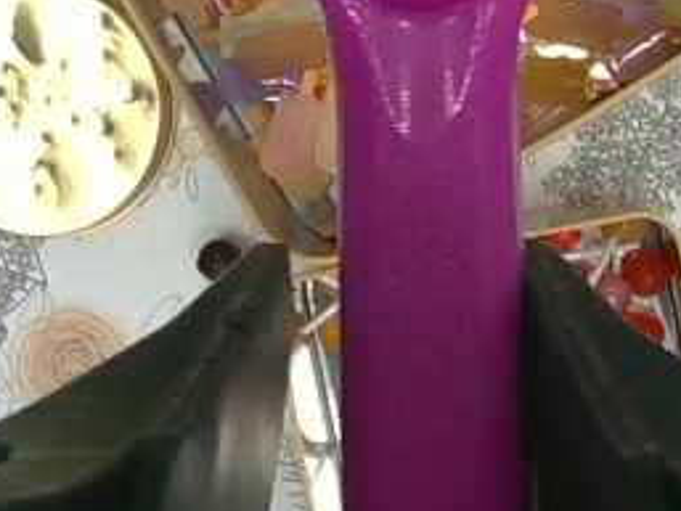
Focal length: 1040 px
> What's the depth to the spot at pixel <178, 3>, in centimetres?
Roughly 32.3 cm.
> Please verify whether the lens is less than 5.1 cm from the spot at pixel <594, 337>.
No.
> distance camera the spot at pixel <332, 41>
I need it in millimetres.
Roughly 128 mm.
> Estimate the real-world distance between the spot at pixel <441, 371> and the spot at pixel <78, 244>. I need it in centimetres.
Roughly 25.2 cm.
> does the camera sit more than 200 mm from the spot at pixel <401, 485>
No.
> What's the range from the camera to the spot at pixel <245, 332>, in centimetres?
Roughly 11.2 cm.
